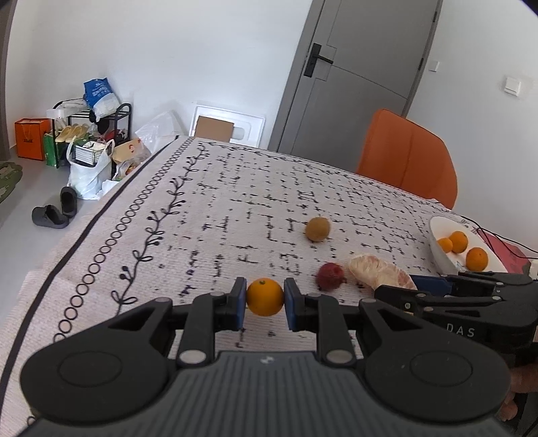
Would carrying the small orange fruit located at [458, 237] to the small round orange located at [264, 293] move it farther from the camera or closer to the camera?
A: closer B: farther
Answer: A
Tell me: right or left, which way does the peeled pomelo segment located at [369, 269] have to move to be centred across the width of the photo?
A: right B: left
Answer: B
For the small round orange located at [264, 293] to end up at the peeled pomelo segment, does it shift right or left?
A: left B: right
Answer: B
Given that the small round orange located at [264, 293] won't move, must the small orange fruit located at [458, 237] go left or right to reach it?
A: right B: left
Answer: B
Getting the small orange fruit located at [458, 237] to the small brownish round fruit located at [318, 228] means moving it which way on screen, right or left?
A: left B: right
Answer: A
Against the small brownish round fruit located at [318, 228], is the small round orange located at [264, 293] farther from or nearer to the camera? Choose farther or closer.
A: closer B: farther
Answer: A
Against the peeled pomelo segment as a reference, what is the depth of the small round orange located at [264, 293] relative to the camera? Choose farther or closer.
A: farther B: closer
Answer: B
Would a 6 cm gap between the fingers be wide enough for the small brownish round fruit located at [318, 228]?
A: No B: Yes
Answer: B
